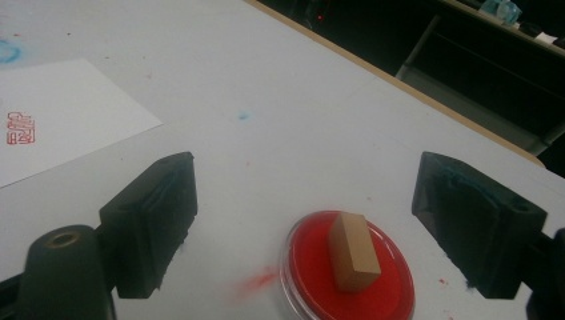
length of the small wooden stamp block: 1.5 inches
